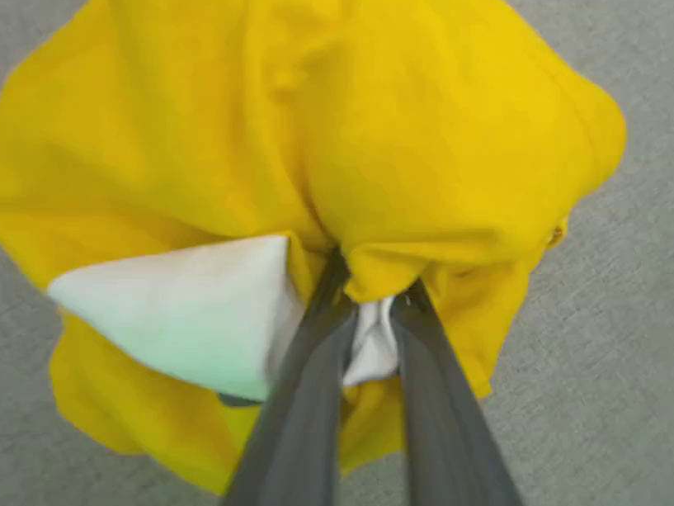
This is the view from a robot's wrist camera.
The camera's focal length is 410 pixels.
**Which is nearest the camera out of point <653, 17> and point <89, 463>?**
Point <89, 463>

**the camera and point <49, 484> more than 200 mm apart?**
No

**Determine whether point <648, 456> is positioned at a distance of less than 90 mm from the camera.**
No

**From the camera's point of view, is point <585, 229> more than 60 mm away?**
Yes

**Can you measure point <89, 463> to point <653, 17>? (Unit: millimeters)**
275 mm

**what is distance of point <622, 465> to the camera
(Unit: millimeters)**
145 mm

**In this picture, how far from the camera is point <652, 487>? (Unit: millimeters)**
147 mm

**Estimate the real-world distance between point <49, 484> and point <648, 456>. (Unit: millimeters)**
200 mm

